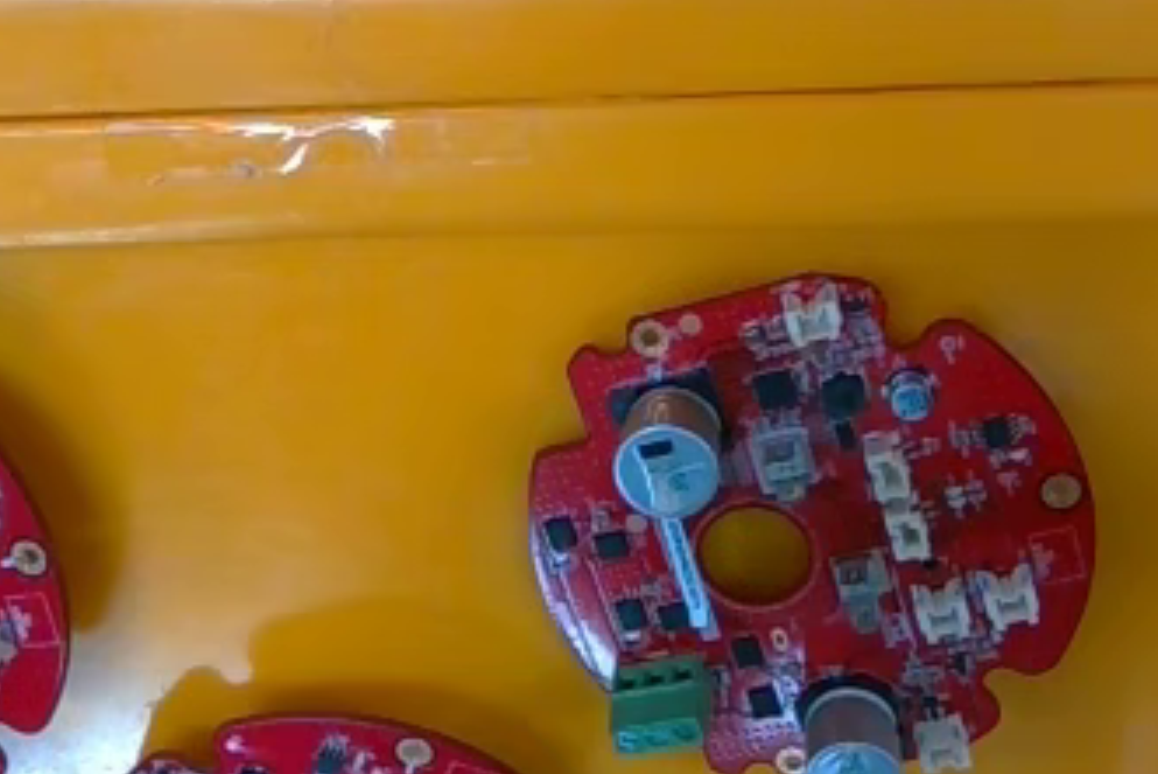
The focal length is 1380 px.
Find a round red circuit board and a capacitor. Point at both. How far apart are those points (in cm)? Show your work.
Round red circuit board: at (935, 513), depth ≈ 21.9 cm
Capacitor: at (855, 754), depth ≈ 22.0 cm
Difference across the image ≈ 4.1 cm
Depth difference = 22.0 − 21.9 = 0.1 cm
Distance = √(difference across the image² + depth difference²) = √(4.1² + 0.1²) = 4.1 cm
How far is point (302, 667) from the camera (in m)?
0.245
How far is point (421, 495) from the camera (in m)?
0.234
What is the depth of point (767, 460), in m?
0.222
